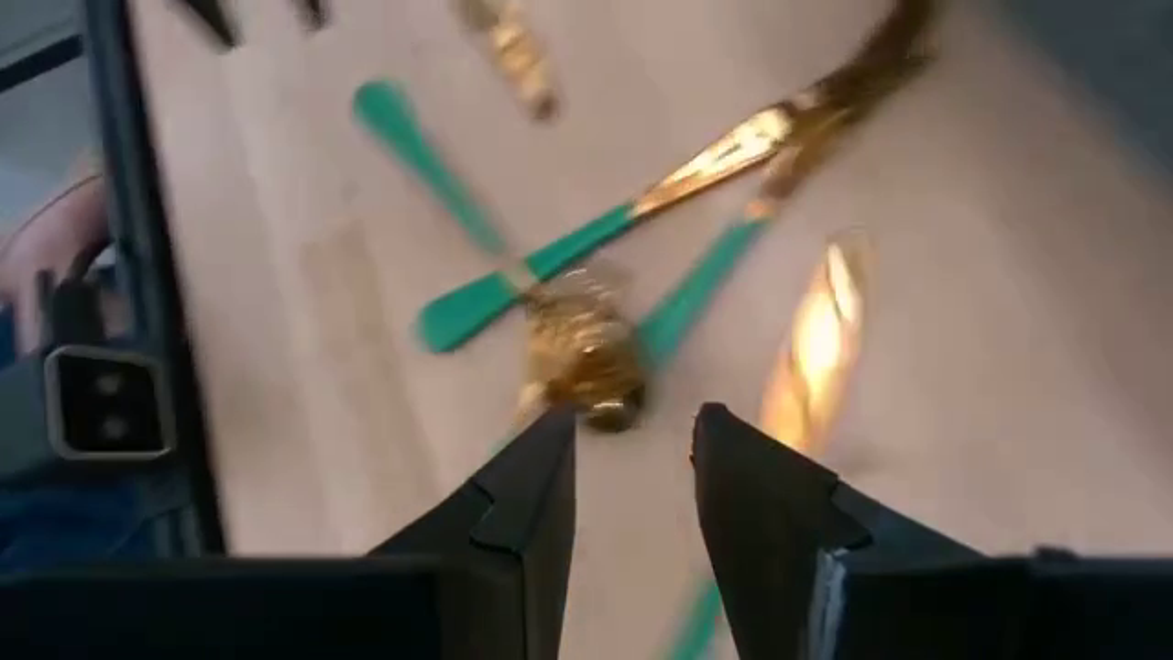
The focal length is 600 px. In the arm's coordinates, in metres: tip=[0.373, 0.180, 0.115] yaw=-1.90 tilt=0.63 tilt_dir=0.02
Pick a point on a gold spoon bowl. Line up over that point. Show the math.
Gold spoon bowl: pixel (585, 367)
Going straight down, the gripper lands at: (688, 444)
Offset right in the picture: about -0.038 m
Offset up in the picture: about 0.029 m
Picture right, in the arm's axes = (cos(yaw), sin(yaw)) = (cos(-1.90), sin(-1.90)) = (-0.323, -0.946)
Picture up, in the arm's axes = (-sin(yaw), cos(yaw)) = (0.946, -0.323)
Move = offset right * picture right + offset up * picture up = -0.038 * (-0.323, -0.946) + 0.029 * (0.946, -0.323) = (0.040, 0.027) m
Goal = tip + move = (0.373, 0.180) + (0.040, 0.027) = (0.413, 0.207) m
Length of the move = sqrt(0.040^2 + 0.027^2) = 0.048 m
Lined up before moving (within 0.02 m)? 0.048 >= 0.02, so no
